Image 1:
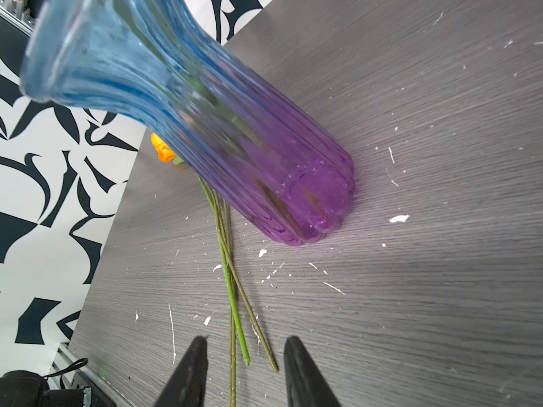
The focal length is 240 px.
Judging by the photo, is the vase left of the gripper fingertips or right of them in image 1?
left
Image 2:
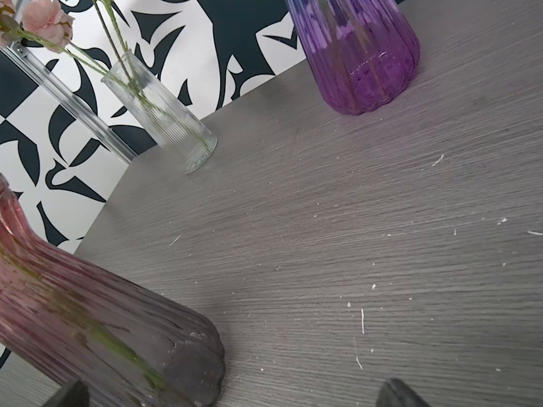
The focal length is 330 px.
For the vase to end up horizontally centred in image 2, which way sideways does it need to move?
right
